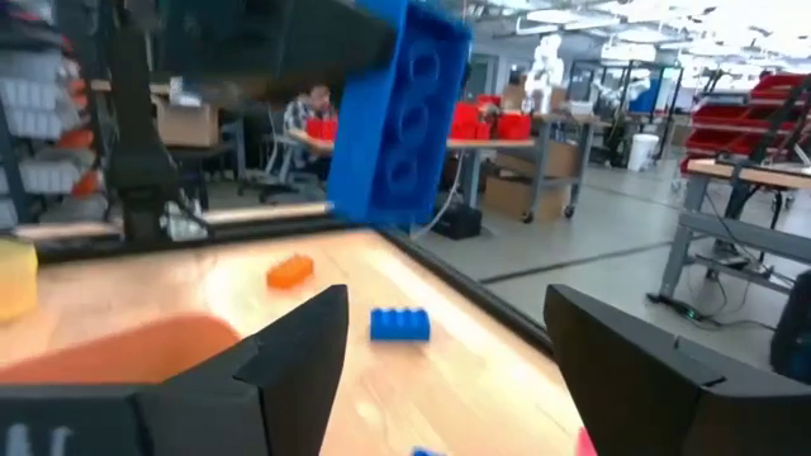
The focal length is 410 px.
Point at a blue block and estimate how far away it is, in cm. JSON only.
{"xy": [398, 100], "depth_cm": 11.5}
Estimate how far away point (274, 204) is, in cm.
360.2
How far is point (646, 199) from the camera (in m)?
4.704
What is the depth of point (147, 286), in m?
0.509
